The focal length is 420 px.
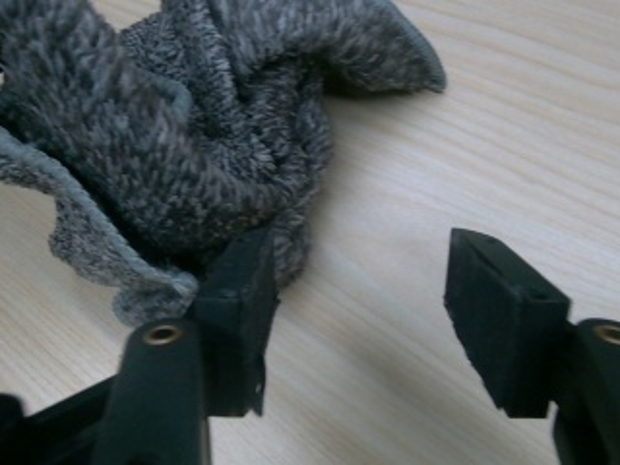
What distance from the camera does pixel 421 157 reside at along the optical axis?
0.546 ft

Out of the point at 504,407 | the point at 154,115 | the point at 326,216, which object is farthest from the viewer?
the point at 326,216

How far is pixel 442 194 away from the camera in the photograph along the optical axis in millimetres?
159

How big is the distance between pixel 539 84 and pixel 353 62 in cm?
8.4

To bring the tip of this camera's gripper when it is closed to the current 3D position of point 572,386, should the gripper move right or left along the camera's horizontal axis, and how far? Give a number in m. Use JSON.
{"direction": "right", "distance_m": 0.029}

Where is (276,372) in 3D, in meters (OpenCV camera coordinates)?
(-0.011, 0.047, 0.141)

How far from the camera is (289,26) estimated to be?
13.2 cm

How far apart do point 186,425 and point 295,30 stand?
0.12 meters

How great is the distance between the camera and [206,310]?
0.07 metres

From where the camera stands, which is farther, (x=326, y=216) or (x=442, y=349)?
(x=326, y=216)

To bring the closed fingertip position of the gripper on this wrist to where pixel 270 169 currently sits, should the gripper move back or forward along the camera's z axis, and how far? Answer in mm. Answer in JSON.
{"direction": "forward", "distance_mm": 28}

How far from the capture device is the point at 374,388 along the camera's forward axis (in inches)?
5.28

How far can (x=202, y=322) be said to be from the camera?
0.235 ft

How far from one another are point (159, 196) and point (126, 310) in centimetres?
5.5

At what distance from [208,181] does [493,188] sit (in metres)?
0.10

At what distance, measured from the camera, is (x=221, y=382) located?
7.3 cm

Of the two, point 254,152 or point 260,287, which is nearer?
point 260,287

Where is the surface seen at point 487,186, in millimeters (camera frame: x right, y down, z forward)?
(67, -17, 157)

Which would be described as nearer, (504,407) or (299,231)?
(504,407)

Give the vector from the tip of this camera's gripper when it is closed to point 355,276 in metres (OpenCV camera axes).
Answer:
(0.004, 0.009, 0.039)

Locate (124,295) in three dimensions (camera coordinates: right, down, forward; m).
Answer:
(-0.065, 0.022, 0.151)

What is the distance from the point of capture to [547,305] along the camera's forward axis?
0.07 meters

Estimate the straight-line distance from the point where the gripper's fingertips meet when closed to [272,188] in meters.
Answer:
0.04

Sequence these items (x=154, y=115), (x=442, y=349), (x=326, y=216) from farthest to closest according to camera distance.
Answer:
(x=326, y=216) > (x=442, y=349) > (x=154, y=115)

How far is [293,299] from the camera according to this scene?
0.494 feet

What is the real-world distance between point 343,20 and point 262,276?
0.315 feet

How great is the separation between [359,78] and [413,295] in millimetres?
84
